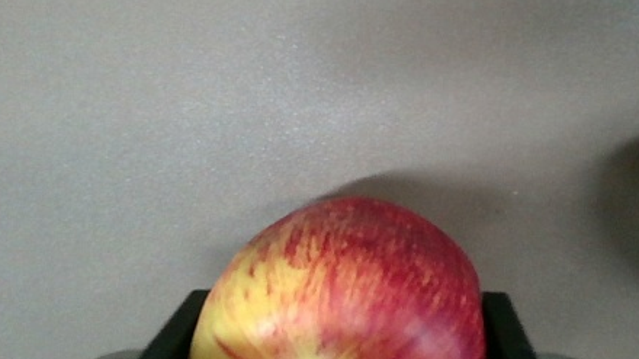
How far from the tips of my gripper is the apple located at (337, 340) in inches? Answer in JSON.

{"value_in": 2.1}

